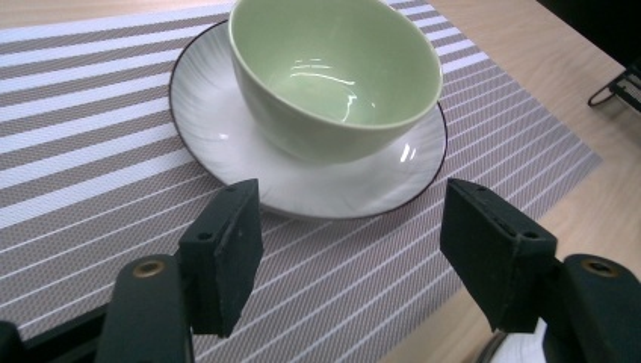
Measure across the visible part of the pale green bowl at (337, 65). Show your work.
True size ≈ 11.2 cm
Opposite edges: (238, 80), (442, 80)
Size in the image = 442 − 238 = 204 px
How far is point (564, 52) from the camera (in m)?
0.417
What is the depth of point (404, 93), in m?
0.212
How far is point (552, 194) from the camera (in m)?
0.268
